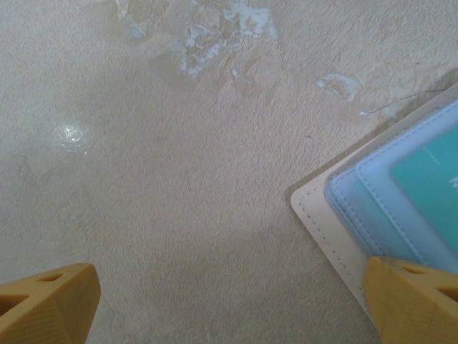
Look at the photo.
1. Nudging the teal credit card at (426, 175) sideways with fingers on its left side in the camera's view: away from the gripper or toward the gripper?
away from the gripper
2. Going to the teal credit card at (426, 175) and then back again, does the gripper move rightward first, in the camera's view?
yes
